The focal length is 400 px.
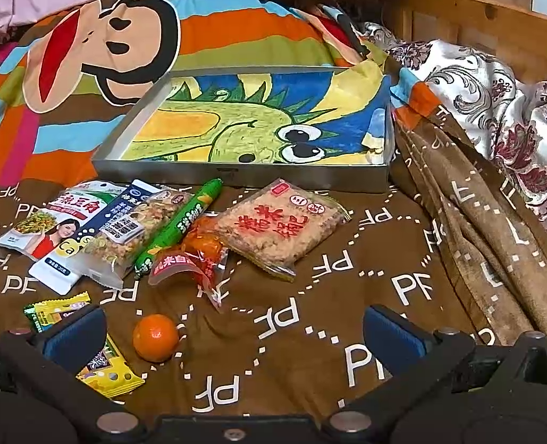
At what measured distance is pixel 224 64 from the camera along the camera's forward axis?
632 millimetres

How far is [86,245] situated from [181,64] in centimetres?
44.5

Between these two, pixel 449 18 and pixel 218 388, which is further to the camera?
pixel 449 18

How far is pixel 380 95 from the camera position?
50.5 cm

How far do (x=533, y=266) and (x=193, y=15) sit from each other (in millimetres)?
689

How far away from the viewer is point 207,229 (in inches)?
12.87

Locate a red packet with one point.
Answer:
(192, 261)

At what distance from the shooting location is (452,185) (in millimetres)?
310

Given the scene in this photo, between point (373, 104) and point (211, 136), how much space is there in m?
0.224

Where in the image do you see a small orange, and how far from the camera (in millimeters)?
(155,336), 254 millimeters

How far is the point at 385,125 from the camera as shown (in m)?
0.462

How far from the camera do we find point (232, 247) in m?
0.315

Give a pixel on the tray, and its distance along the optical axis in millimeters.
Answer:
(241, 171), 416 millimeters

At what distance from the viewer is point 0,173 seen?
1.519 feet

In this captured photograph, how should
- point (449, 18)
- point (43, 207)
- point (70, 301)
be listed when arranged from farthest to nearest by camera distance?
point (449, 18) > point (43, 207) > point (70, 301)

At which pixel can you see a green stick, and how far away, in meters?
(179,226), 0.357 meters

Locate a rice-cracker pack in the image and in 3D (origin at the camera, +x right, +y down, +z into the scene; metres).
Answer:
(276, 226), at (0.002, 0.004, 0.320)

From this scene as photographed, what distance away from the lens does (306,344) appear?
237mm

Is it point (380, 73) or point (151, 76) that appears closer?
point (380, 73)

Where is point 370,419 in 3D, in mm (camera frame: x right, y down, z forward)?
(16, 31, 56)

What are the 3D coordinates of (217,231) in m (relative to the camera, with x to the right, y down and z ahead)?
(-0.045, 0.008, 0.321)

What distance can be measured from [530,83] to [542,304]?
0.349 m
